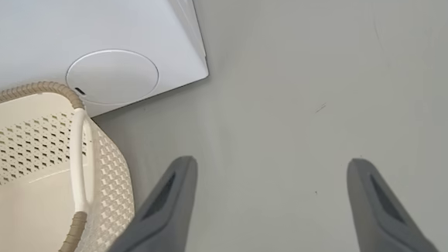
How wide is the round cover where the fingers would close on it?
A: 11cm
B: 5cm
A

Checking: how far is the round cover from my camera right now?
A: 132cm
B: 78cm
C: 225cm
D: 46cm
D

